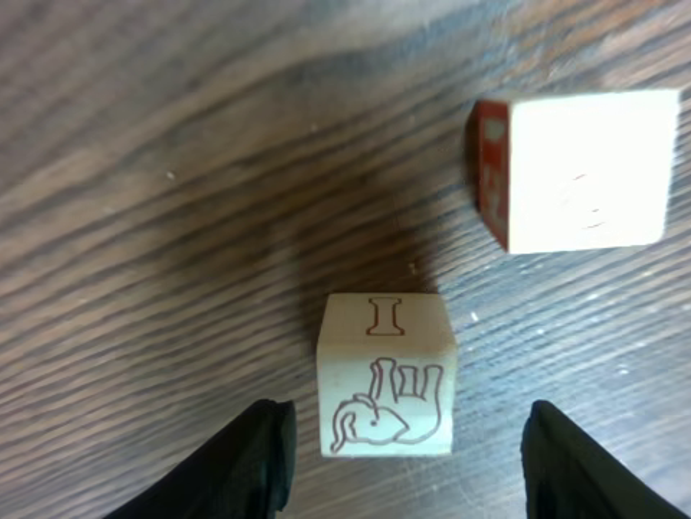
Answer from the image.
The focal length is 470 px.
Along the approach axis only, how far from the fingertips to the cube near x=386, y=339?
1.6 centimeters
